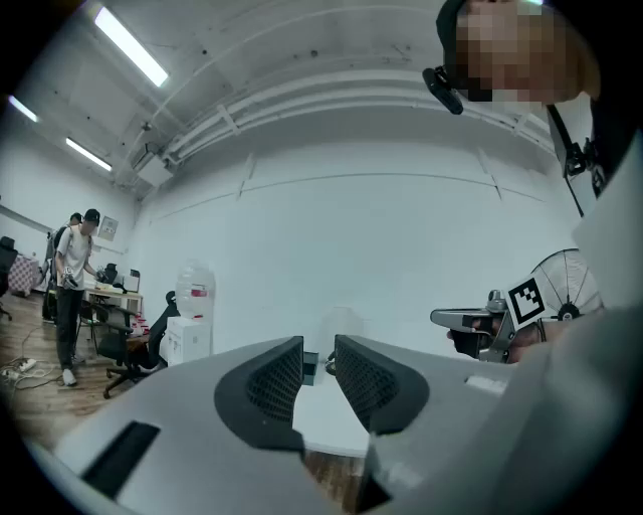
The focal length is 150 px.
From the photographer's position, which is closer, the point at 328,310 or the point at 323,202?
the point at 328,310

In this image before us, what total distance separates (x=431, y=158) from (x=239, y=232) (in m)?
1.989

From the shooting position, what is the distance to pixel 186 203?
1884mm

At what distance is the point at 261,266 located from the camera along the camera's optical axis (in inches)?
47.39

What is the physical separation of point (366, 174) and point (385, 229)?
55.6 cm

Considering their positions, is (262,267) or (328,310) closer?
(328,310)

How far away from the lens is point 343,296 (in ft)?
3.227

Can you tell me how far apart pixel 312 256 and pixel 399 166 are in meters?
1.110

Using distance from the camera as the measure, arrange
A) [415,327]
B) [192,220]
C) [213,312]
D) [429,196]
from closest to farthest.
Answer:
[415,327] → [429,196] → [213,312] → [192,220]

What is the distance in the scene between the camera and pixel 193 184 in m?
1.975

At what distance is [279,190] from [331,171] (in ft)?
1.725

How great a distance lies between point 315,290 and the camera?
1039mm

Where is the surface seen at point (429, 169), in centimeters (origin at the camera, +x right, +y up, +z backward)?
(96.4, 78.2, -107.5)

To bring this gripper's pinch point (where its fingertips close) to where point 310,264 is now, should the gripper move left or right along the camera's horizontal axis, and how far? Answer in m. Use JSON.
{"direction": "left", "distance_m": 0.085}

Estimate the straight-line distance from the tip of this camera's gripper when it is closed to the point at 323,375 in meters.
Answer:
0.873

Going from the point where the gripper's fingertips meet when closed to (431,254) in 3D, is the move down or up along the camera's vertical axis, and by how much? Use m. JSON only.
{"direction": "up", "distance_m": 0.067}

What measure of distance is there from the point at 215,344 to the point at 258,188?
1.615 m

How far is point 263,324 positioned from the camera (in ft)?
3.481

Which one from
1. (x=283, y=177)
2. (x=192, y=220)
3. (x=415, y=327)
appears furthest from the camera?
(x=192, y=220)

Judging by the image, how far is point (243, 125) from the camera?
4.175ft

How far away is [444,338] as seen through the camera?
740 mm

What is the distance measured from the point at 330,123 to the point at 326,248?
64.86 inches

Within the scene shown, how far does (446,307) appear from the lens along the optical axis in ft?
2.585

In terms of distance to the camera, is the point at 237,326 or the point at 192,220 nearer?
the point at 237,326

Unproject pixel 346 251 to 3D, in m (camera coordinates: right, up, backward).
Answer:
(0.174, 0.035, -1.061)

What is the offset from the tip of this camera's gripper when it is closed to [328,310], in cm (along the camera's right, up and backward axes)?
(3.6, -30.4, -87.2)

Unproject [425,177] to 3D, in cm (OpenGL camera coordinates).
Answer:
(89.1, 68.2, -106.5)
